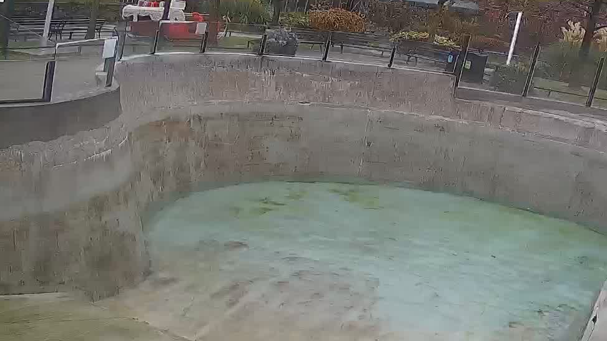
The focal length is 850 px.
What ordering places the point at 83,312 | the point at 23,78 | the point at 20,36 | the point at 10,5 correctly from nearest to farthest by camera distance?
1. the point at 83,312
2. the point at 23,78
3. the point at 20,36
4. the point at 10,5

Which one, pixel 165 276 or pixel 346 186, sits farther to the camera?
pixel 346 186

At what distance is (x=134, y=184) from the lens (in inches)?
514

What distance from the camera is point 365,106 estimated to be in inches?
756

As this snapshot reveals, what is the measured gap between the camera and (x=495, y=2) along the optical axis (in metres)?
30.0

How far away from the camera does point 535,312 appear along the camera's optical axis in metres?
11.9

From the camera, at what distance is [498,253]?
48.3ft

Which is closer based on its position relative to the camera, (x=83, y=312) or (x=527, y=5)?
(x=83, y=312)

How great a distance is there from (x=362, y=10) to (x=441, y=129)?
12203 mm

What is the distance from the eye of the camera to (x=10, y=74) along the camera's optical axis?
11.1m

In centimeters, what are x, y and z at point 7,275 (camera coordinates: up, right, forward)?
(-114, -322, 961)

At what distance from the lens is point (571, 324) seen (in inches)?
449

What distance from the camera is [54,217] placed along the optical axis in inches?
407

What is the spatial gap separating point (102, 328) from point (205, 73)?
932 cm

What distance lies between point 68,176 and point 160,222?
351cm

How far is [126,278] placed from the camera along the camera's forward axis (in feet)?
36.2

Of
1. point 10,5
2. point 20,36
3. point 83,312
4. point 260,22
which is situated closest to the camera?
point 83,312

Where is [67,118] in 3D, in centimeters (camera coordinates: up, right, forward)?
(66, -294, 1092)

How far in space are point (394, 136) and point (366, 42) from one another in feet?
9.14

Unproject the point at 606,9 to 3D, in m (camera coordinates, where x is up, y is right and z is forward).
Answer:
(5.72, 10.75, 29.39)

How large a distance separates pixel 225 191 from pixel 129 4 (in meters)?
10.3

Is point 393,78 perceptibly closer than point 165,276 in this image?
No

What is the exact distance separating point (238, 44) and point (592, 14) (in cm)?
1150
